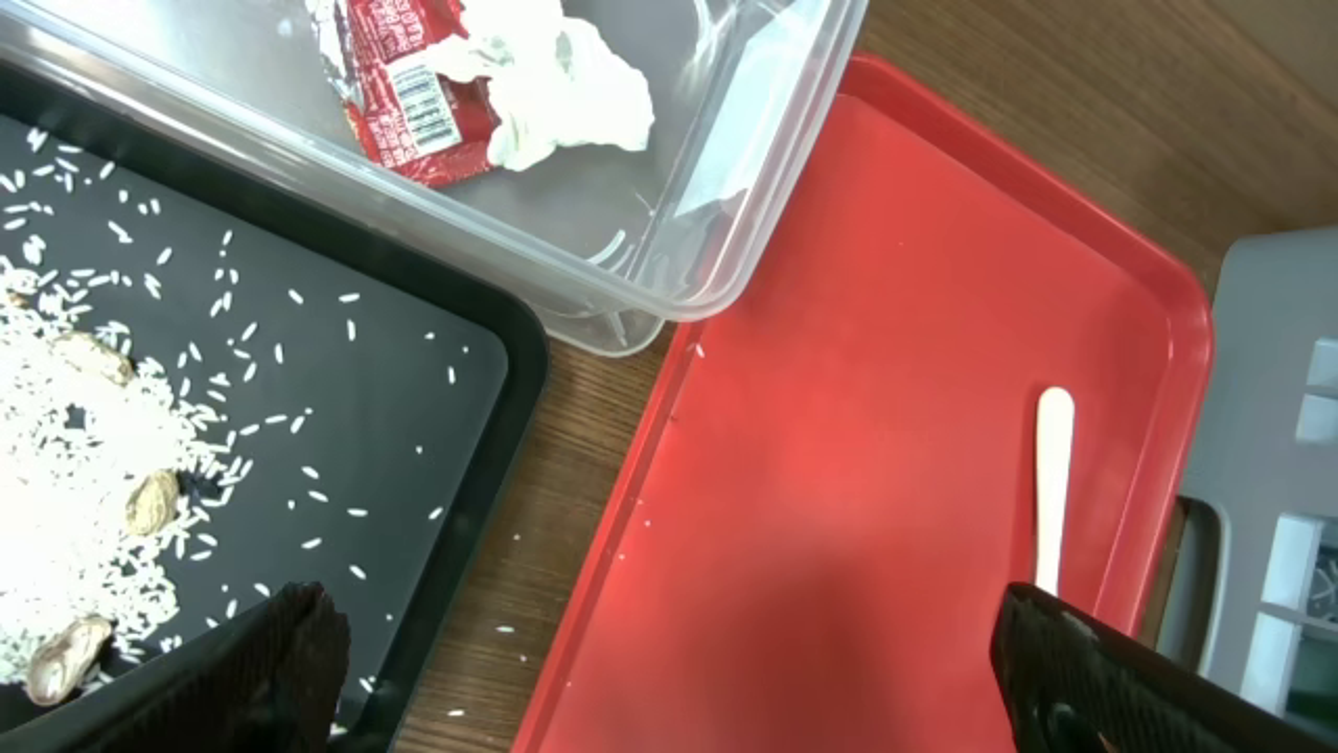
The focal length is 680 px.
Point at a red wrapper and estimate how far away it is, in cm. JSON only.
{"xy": [425, 118], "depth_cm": 24.3}
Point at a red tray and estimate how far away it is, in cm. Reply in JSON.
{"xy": [816, 542], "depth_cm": 31.3}
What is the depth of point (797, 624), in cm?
30.9
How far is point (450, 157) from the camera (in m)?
0.250
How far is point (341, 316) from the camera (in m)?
0.246
